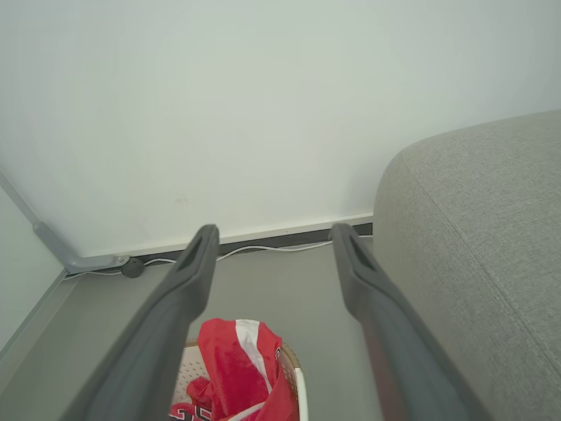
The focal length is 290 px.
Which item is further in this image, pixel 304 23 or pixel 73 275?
pixel 73 275

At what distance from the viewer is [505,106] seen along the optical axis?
561 millimetres

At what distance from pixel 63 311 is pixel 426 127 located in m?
0.98

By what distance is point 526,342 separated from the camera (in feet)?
0.68

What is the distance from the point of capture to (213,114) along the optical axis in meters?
0.57

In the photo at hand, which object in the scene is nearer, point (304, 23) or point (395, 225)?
point (395, 225)

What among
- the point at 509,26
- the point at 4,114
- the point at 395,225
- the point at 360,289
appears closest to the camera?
the point at 360,289

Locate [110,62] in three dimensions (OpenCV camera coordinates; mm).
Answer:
(-316, -276, 514)

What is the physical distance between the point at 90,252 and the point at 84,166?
0.926ft

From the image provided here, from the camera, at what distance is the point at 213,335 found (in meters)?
0.42

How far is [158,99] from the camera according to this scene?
556 millimetres

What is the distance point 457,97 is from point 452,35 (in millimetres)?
113

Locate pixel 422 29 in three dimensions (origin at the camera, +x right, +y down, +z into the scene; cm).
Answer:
(24.0, -30.6, 49.1)

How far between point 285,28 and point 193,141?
282 mm

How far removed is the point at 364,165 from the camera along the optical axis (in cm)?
64.4

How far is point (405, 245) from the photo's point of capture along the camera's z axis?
37.1cm

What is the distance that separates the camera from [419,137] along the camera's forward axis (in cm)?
60.4

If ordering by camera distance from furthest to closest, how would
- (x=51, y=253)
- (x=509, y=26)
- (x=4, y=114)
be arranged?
(x=51, y=253), (x=4, y=114), (x=509, y=26)

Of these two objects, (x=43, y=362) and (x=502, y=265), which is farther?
(x=43, y=362)

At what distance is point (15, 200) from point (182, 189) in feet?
1.35

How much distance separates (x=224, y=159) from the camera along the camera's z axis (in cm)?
63.6

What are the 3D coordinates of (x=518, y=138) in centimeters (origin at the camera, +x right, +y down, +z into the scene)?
(28.7, -8.7, 35.6)

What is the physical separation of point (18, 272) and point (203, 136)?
1.800ft
